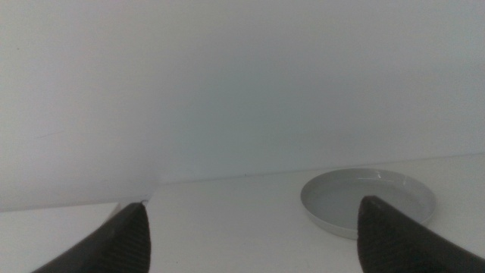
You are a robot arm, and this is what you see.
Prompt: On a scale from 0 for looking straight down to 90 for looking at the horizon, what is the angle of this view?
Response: 72 deg

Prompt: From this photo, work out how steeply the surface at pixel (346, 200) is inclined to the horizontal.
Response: 1 deg

